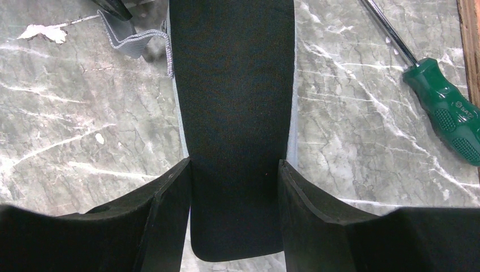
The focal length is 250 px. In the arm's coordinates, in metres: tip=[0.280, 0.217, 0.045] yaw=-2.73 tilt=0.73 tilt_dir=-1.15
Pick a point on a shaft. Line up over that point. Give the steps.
Shaft: at (390, 29)
Going straight down, the gripper lands at: (234, 165)
Gap right in the image ~ 0.107 m
Gap up in the image ~ 0.088 m
Image right, in the arm's axes = (cos(yaw), sin(yaw)) = (cos(-2.73), sin(-2.73)) = (-0.916, -0.400)
Image up, in the arm's axes = (-sin(yaw), cos(yaw)) = (0.400, -0.916)
Move = gap right * image right + gap up * image up = 0.107 * (-0.916, -0.400) + 0.088 * (0.400, -0.916) = (-0.063, -0.123) m
Target = tip + move = (0.280, 0.217) + (-0.063, -0.123) = (0.217, 0.094) m
Distance to move = sqrt((-0.063)**2 + (-0.123)**2) = 0.138 m
Lined up before the move (within 0.02 m)? 0.138 >= 0.02, so no
